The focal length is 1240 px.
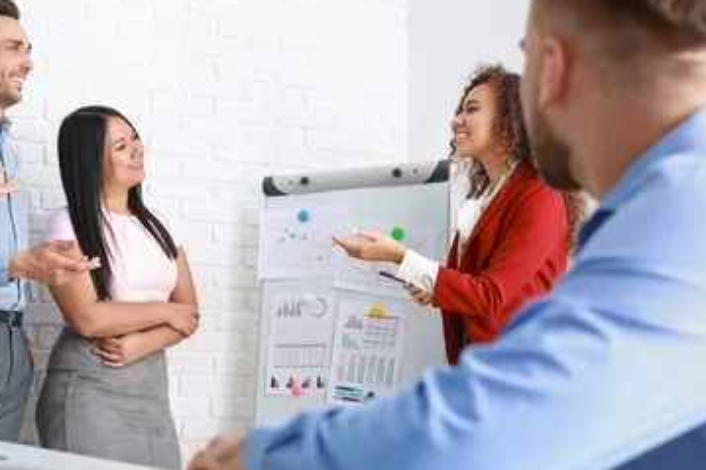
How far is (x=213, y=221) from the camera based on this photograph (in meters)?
4.73

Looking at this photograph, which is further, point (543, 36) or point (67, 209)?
point (67, 209)

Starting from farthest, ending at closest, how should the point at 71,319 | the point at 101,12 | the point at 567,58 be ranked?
the point at 101,12 > the point at 71,319 > the point at 567,58

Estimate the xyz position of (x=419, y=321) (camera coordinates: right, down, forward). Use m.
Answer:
(0.22, 0.28, 4.10)

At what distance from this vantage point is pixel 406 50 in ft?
17.4

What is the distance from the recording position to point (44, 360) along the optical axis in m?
4.29

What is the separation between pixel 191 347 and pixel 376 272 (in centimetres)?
88

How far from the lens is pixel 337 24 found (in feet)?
16.8

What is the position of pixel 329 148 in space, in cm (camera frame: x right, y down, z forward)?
(-10, -35, 505)

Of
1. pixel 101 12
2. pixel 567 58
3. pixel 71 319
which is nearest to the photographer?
pixel 567 58

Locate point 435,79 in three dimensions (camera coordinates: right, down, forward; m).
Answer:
(0.33, -0.63, 5.10)

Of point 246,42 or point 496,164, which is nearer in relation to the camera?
point 496,164

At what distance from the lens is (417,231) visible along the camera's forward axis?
417 centimetres

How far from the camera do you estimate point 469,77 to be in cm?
477

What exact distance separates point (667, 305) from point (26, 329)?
350 cm

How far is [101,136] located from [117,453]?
104 cm

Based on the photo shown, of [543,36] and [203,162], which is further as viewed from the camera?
[203,162]

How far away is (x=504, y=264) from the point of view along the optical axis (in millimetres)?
3571

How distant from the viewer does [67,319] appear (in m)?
3.82

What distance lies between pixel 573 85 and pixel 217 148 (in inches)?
138

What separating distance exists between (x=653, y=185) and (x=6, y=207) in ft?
10.0

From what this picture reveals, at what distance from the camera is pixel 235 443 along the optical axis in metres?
1.37

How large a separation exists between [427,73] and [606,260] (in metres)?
4.10
